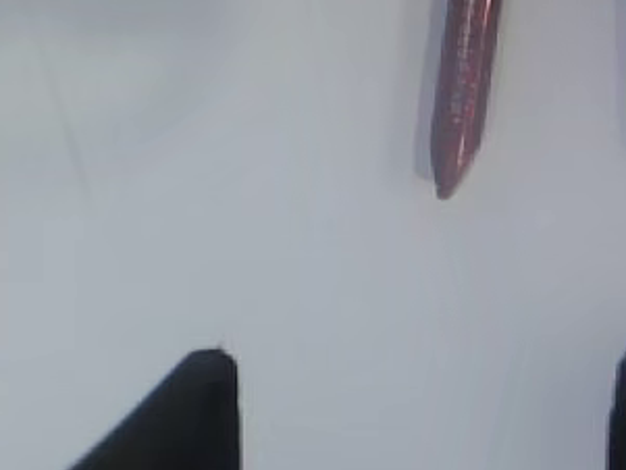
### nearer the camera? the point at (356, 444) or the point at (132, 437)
point at (132, 437)

